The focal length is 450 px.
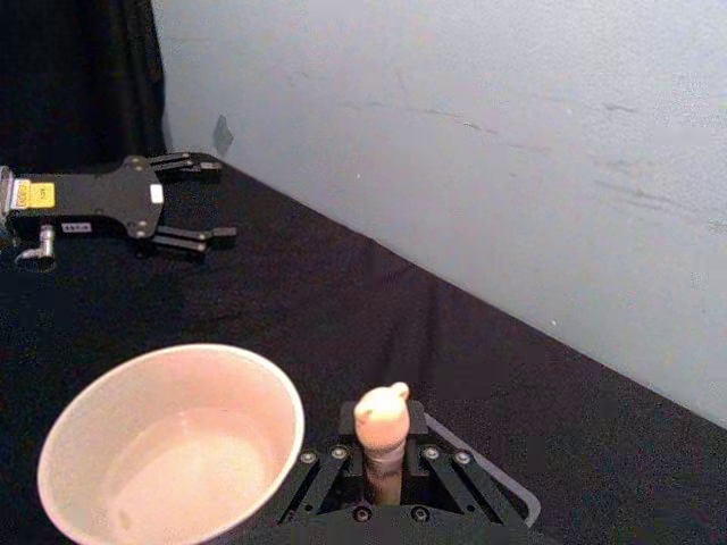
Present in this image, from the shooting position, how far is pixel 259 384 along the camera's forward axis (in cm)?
28.6

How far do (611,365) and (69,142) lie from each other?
3.168ft

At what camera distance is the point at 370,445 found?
13.5 cm

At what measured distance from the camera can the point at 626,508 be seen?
0.296 metres

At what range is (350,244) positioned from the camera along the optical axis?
1.886ft

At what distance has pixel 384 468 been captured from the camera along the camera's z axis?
14.1 cm

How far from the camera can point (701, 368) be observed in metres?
0.368

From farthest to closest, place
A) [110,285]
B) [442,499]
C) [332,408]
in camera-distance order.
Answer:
[110,285] > [332,408] > [442,499]

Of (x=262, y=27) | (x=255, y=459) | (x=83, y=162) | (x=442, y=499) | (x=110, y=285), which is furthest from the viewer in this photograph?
(x=83, y=162)

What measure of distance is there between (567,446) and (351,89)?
44.0 centimetres

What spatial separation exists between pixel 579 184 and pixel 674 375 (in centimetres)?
18.5

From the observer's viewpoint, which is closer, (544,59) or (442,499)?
(442,499)

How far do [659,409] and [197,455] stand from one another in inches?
14.39

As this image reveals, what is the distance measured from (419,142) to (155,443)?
15.08 inches

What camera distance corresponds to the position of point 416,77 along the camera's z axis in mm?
470

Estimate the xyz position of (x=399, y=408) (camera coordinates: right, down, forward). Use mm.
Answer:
(12, 41, 135)

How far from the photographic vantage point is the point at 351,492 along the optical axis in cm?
13.1

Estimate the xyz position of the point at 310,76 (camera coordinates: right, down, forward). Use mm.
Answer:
(-65, -256, 580)

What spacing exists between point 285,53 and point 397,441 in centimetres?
59.0

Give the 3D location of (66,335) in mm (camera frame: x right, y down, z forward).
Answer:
(-260, 56, 393)

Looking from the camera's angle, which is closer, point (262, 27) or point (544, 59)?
point (544, 59)

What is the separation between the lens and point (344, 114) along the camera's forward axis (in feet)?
1.835
